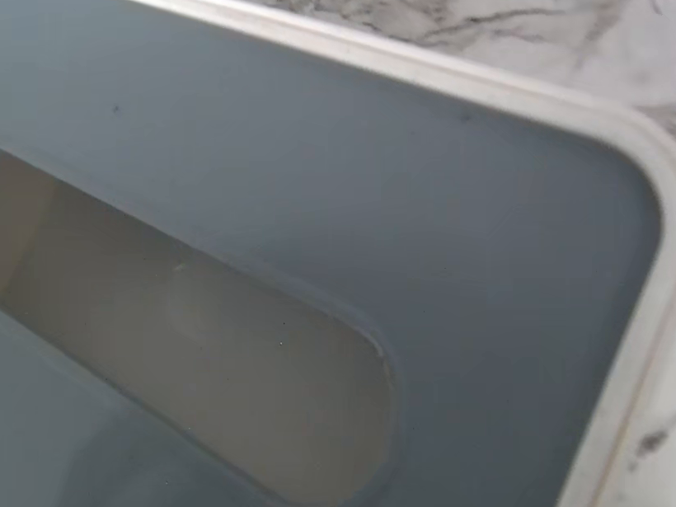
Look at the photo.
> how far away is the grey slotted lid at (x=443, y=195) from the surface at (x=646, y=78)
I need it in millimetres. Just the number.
91
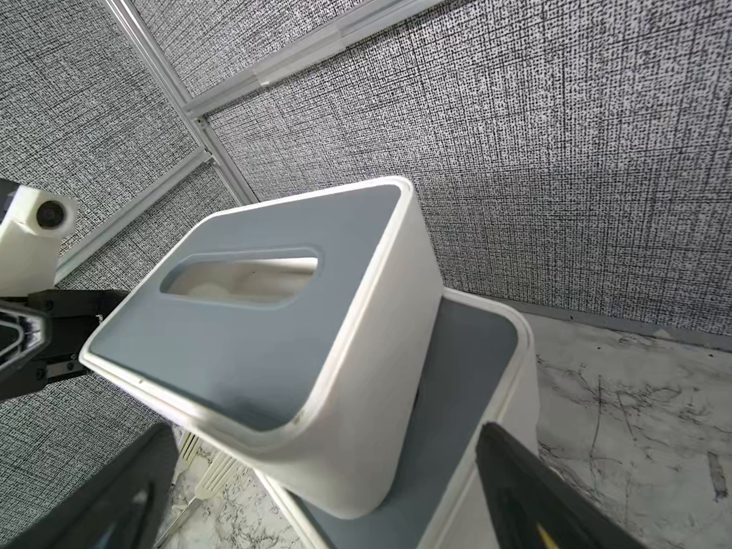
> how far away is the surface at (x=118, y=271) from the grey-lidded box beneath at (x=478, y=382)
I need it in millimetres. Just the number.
762
